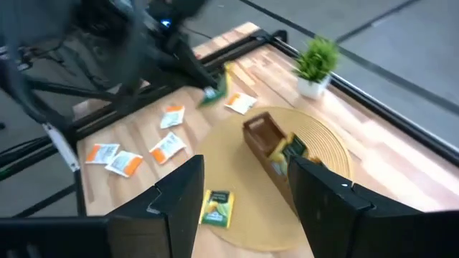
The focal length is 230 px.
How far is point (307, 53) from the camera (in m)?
0.567
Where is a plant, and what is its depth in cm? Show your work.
Position in the image: (316, 61)
Endpoints: (306, 52), (330, 70)
Apparent size = √((330 − 306)² + (70 − 52)²) = 30 px
Real size ≈ 7.3 cm
Distance from the camera = focal length × real size ÷ apparent size = 230 × 7.3 ÷ 30 = 56.0 cm
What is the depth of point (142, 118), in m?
0.723
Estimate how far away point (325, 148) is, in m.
0.543
